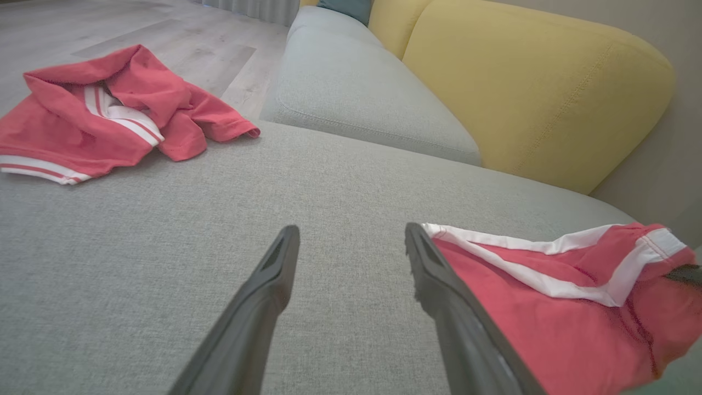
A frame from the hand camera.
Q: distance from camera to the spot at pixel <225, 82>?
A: 140.6cm
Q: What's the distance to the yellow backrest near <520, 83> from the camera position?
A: 66.6cm
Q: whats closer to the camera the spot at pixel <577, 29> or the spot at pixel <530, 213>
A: the spot at pixel <530, 213>
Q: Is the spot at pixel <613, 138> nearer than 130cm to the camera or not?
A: yes
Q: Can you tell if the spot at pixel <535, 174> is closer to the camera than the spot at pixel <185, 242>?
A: no
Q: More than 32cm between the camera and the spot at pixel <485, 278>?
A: no
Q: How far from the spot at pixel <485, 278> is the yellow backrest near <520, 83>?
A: 64.8cm
